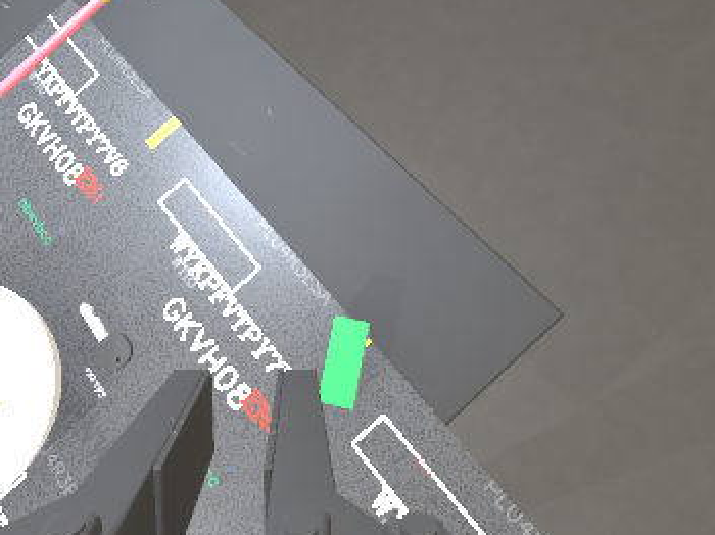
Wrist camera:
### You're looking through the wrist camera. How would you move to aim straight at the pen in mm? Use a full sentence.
The horizontal and vertical correction to target the pen is 197 millimeters left and 178 millimeters up.

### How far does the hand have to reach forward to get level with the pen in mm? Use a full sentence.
Along the tool axis, the pen sits beyond the tool tip by 289 millimeters.

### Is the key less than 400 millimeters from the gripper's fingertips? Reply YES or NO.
YES

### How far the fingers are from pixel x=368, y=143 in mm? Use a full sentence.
From the fingertips, the distance to pixel x=368, y=143 comes to 242 millimeters.

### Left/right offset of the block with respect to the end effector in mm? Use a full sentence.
The lateral shift required before the jaws line up with the block is 38 millimeters right.

